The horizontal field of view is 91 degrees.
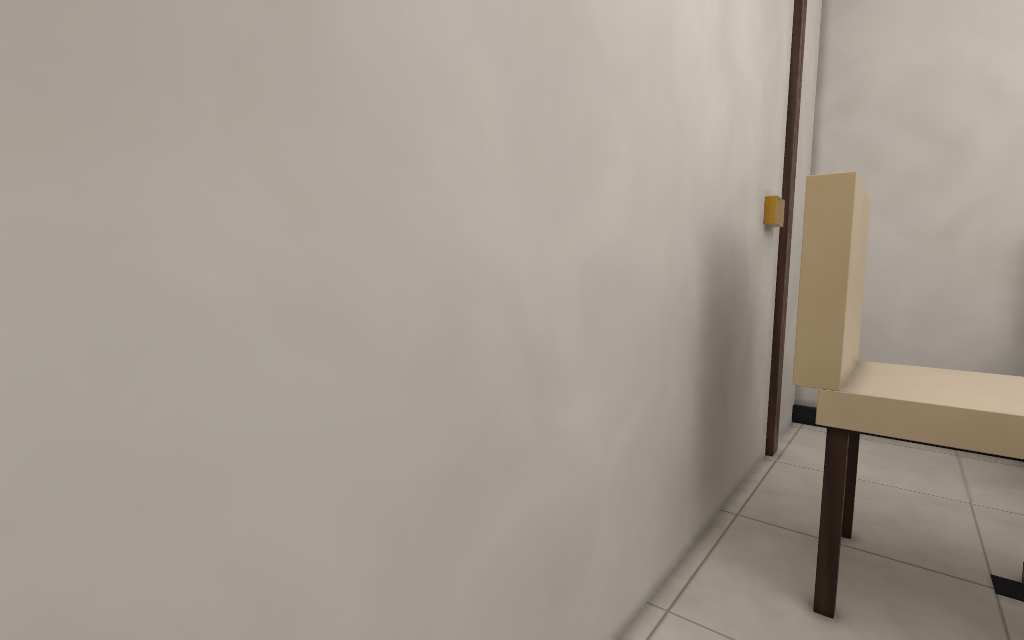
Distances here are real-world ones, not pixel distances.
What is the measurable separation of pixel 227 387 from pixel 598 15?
78.3 cm

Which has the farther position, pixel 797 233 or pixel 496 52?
pixel 797 233

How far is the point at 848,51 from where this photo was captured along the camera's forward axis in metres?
2.448

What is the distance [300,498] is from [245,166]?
29.5 cm

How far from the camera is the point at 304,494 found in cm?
46.9

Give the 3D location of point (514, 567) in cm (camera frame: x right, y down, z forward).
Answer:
(0.4, 36.5, 74.6)

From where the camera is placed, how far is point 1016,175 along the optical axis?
2.123 m

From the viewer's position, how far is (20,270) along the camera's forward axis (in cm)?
30.8

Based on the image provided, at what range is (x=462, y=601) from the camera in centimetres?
65.8

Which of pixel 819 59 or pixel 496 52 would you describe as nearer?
pixel 496 52

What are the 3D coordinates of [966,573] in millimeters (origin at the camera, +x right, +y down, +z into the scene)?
(1183, 660, 1317)

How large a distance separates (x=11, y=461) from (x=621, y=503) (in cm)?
93.8

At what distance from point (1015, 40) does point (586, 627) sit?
2.853 metres

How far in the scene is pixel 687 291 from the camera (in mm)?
1253

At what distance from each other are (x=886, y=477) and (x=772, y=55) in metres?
1.628

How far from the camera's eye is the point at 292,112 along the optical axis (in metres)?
0.435

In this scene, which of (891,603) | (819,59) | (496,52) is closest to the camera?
(496,52)

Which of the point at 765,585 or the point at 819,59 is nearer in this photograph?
the point at 765,585

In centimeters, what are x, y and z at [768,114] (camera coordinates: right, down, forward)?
(90.6, -72.6, 178.8)

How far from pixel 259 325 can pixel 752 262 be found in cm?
170.3

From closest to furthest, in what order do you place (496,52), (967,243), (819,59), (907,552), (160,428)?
1. (160,428)
2. (496,52)
3. (907,552)
4. (967,243)
5. (819,59)

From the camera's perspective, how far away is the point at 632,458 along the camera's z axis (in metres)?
1.058

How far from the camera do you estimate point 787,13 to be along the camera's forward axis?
75.34 inches
